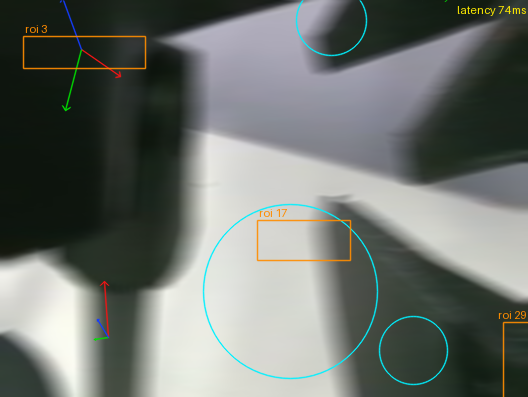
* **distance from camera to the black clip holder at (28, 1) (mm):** 56
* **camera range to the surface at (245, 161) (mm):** 487
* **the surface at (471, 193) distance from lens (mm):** 531
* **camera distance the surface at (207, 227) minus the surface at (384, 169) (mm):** -94
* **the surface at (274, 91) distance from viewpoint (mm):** 516
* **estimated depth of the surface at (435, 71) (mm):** 485
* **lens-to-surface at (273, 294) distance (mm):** 421
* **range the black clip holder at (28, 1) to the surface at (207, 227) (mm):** 392
